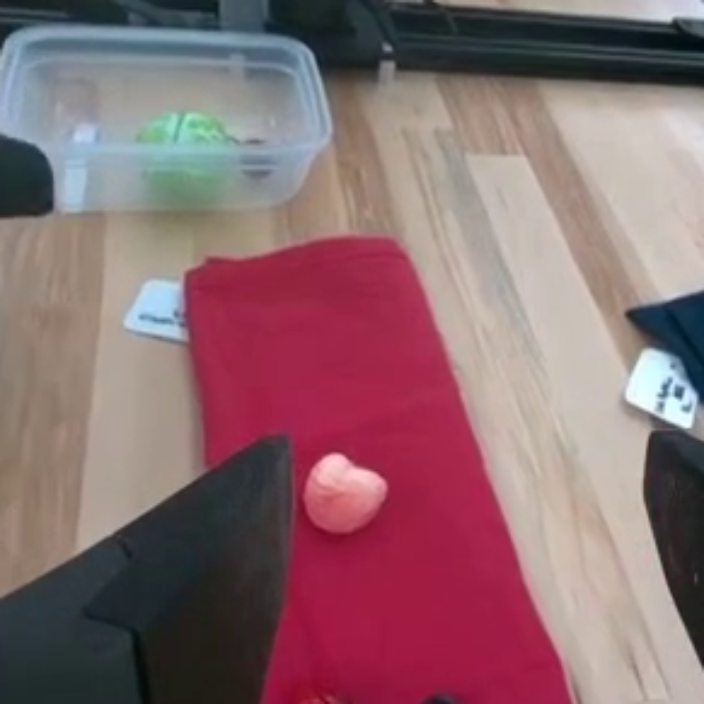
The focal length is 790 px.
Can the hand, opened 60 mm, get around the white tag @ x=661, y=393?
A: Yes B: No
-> A
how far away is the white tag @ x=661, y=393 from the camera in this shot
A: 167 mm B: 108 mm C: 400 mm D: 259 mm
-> C
